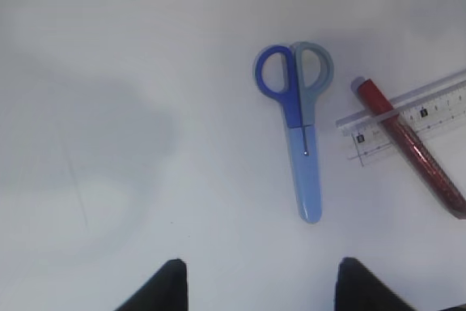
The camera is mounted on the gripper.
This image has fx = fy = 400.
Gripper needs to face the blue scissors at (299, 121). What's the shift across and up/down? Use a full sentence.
To point right at the blue scissors at (299, 121), I need to shift 2.7 centimeters to the right and 1.4 centimeters up.
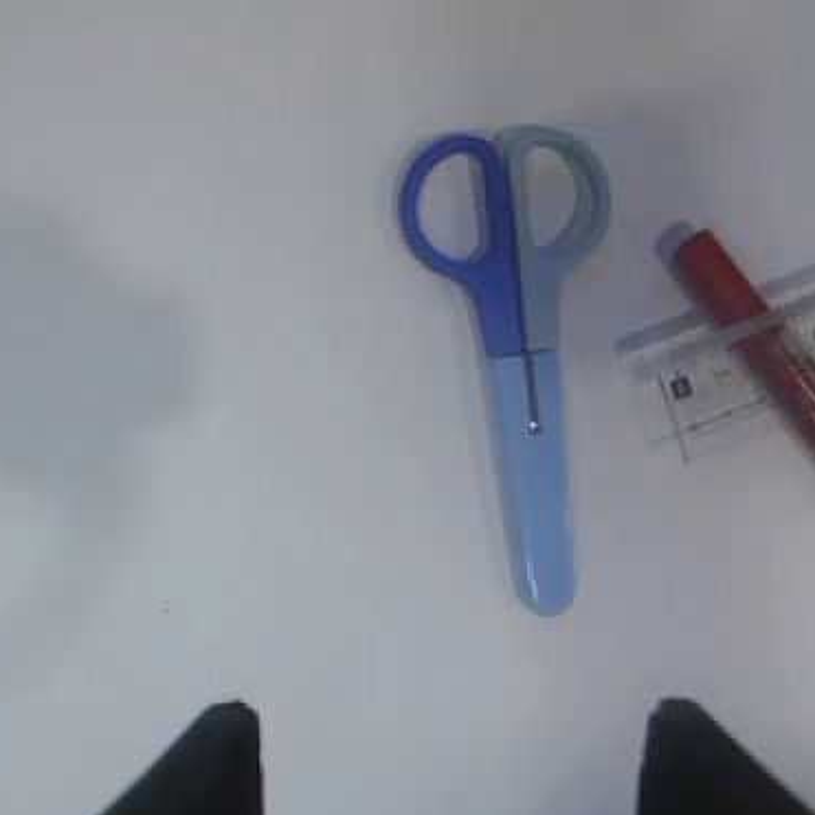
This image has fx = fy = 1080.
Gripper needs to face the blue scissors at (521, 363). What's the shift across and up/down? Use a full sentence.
To point right at the blue scissors at (521, 363), I need to shift 1.9 centimeters to the right and 0.6 centimeters up.
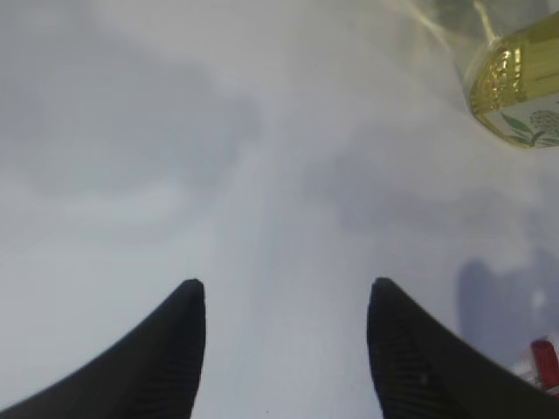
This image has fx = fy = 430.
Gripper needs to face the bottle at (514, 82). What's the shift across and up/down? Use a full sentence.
To point right at the bottle at (514, 82), I need to shift 11.9 centimeters to the right and 4.7 centimeters up.
